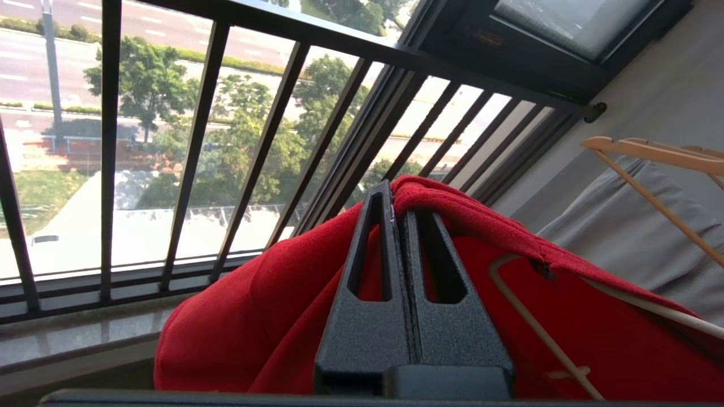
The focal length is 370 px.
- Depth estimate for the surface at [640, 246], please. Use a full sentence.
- The surface at [640, 246] has a depth from the camera of 74.4 cm.
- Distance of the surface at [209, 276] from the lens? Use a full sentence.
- The surface at [209, 276] sits 110.1 cm from the camera.
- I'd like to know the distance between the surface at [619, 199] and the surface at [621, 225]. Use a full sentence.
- The estimated distance from the surface at [621, 225] to the surface at [619, 199] is 5.4 cm.
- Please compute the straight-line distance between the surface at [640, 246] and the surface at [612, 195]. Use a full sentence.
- The distance from the surface at [640, 246] to the surface at [612, 195] is 11.6 cm.
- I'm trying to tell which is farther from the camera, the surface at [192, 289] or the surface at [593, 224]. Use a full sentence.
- Checking the surface at [192, 289] against the surface at [593, 224], the farther from the camera turns out to be the surface at [192, 289].
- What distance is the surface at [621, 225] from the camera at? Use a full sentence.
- The surface at [621, 225] is at a depth of 77.1 cm.
